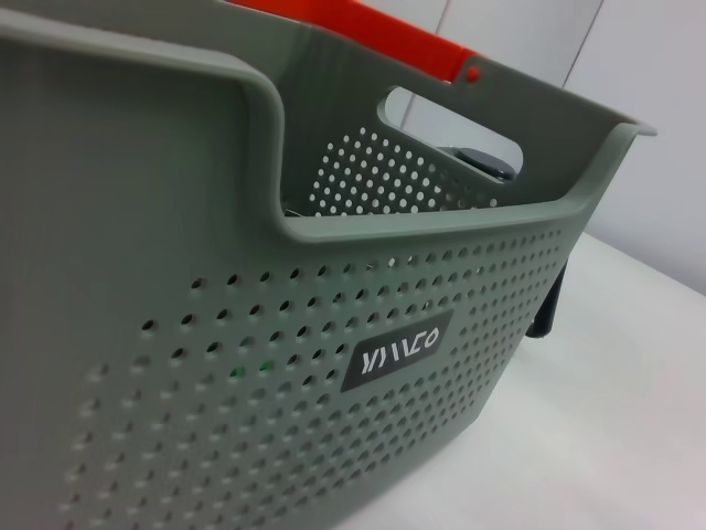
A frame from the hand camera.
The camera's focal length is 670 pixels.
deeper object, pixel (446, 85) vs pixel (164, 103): pixel (446, 85)
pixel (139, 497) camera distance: 0.185m
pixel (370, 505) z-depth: 0.316m
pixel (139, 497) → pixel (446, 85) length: 0.319m
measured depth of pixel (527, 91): 0.386m
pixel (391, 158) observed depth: 0.454m
